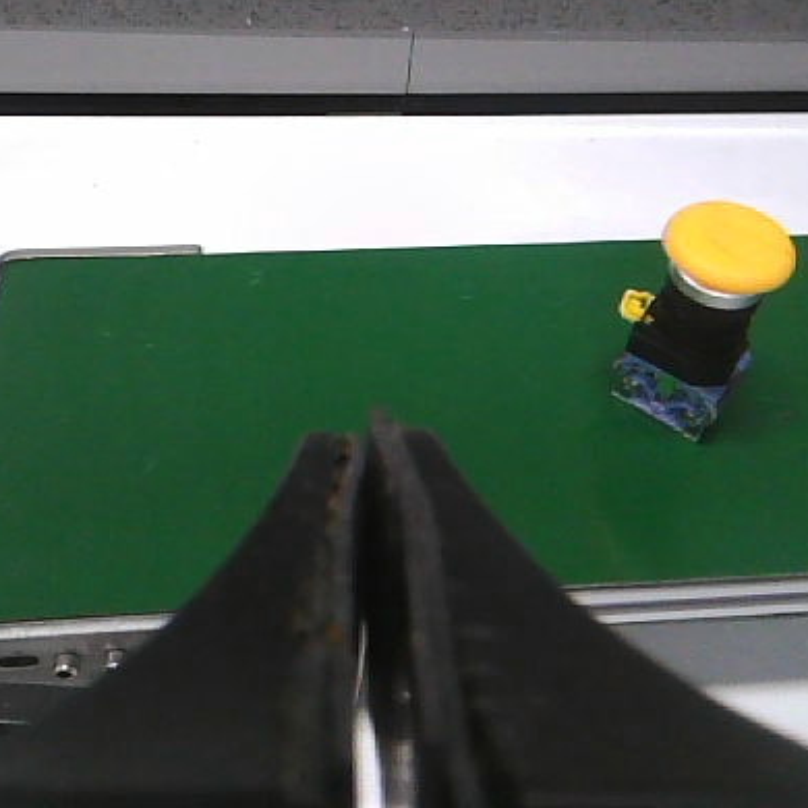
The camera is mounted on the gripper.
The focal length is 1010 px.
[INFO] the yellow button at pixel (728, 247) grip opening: 38 mm
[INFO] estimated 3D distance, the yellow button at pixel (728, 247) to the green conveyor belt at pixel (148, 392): 194 mm
